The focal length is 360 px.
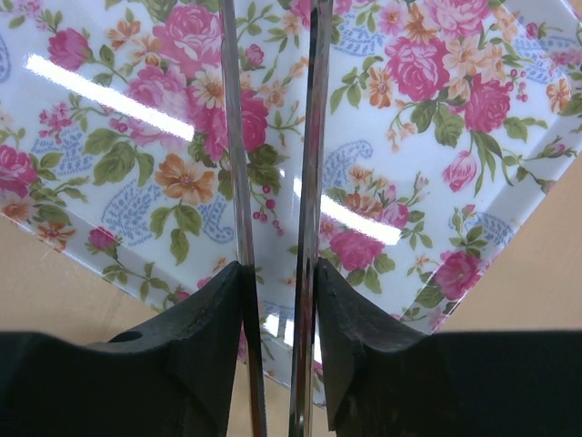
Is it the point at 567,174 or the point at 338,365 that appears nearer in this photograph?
the point at 338,365

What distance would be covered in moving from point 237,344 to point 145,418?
0.071 m

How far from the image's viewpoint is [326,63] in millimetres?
154

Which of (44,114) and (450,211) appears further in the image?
(450,211)

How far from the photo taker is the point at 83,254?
142mm

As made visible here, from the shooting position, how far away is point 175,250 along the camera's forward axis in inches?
6.27

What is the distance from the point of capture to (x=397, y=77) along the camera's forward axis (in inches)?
6.33

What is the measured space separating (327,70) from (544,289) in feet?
0.548

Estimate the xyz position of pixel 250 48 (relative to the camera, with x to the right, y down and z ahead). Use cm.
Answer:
(-1.8, -7.1, 14.8)

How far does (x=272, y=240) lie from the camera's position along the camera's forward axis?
0.166 m

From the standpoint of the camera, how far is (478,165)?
0.576 feet

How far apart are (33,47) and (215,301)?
0.404 ft

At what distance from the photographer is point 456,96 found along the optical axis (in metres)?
0.167

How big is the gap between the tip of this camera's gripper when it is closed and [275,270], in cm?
2.0

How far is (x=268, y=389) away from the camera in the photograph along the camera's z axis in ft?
0.597

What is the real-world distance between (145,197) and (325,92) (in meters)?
0.090

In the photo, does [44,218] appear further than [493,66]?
No

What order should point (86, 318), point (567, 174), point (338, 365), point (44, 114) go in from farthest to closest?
point (567, 174) > point (86, 318) > point (44, 114) > point (338, 365)

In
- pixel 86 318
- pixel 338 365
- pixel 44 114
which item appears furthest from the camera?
pixel 86 318

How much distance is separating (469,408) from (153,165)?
5.77 inches

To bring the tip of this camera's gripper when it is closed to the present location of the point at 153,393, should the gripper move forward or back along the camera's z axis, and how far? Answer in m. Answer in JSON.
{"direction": "back", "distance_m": 0.094}

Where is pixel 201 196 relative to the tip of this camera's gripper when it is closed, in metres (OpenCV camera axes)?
(-0.035, -0.030, 0.007)

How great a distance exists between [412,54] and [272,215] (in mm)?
96

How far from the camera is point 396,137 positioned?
0.544 ft

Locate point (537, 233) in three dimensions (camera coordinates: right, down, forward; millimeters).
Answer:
(131, 7, 190)

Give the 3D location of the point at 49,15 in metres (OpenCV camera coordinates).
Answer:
(-0.092, -0.078, 0.135)

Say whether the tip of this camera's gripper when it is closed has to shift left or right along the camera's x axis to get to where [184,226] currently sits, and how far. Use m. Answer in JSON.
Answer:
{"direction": "left", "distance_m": 0.042}
